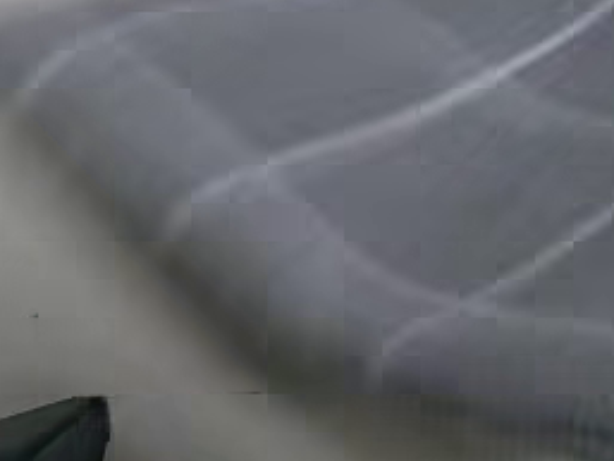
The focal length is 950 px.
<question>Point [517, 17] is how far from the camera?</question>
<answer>Depth: 16.5cm.</answer>
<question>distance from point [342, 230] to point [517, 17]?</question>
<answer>About 6.5cm.</answer>
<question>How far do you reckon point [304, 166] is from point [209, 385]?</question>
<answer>Looks like 3.4cm.</answer>
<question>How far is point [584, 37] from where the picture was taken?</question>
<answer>About 15.9cm from the camera.</answer>
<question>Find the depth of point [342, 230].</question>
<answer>About 11.9cm from the camera.</answer>
